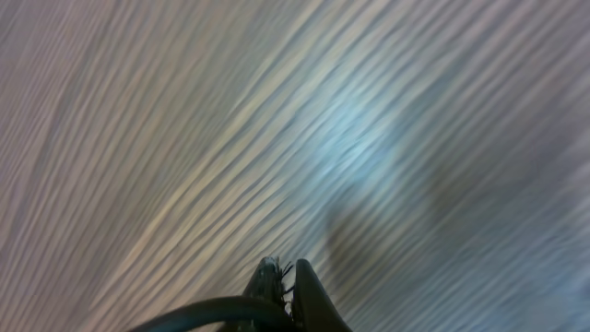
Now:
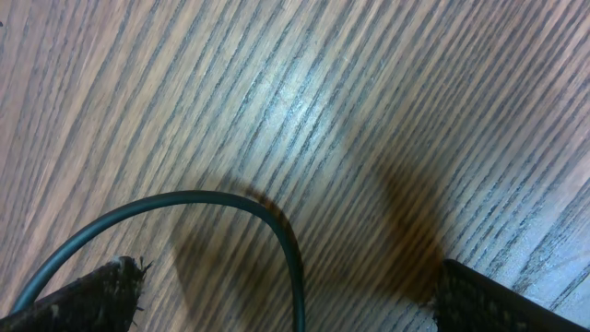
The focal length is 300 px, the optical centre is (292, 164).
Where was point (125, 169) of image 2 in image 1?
[337, 68]
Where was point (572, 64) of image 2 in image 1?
out of view
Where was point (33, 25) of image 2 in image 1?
out of view
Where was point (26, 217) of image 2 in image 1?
[234, 99]
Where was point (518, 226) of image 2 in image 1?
out of view
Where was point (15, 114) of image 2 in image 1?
[249, 16]
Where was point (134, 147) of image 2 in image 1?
[350, 50]
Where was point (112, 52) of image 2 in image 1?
out of view
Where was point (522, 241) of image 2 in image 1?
out of view
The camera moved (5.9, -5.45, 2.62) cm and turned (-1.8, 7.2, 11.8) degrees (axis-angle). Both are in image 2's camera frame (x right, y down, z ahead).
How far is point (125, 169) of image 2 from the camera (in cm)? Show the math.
Match in image 1: (337, 68)
Lens distortion: small
Without the rotation = (337, 68) rotated by (1.8, -7.2, -11.8) degrees = (278, 55)
Parallax in x = 278 - 125 = 153 px
Pixels from centre = 278 - 292 = -14 px
Depth = (focal length · move right - pixels from centre · move ahead) / parallax = (300 · 5.9 - (-14) · 2.62) / 153 = (1770 - (-36.68)) / 153 = 1806.68 / 153 = 11.8 cm
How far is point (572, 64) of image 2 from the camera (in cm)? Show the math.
Match in image 1: out of view, so can't triangulate
Depth ≈ 8.3 cm
